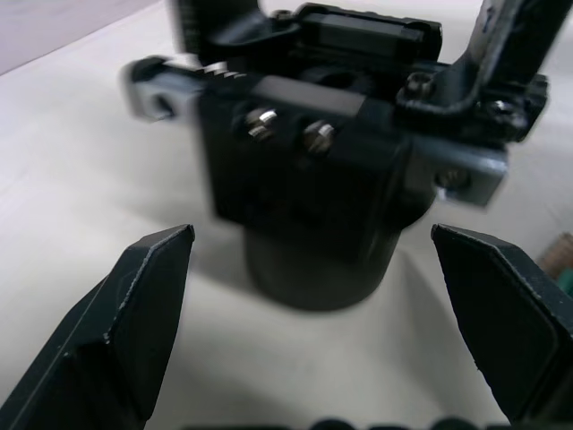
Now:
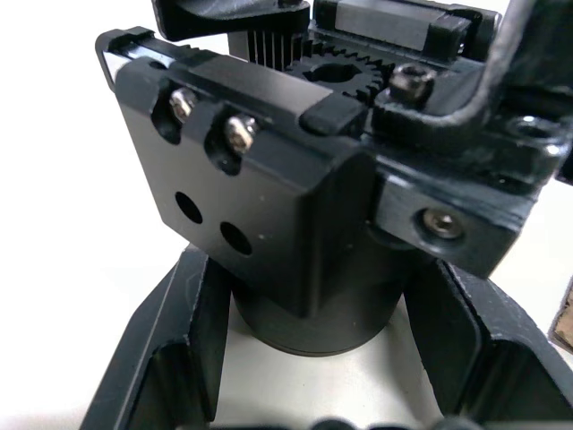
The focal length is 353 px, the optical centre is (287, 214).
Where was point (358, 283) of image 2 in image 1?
on the gripper
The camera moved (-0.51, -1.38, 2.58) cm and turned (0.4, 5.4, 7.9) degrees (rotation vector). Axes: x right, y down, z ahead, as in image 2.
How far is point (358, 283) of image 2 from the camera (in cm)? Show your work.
Match in image 1: it moves with the camera, so can't triangulate
Depth by eye ≈ 6.1 cm
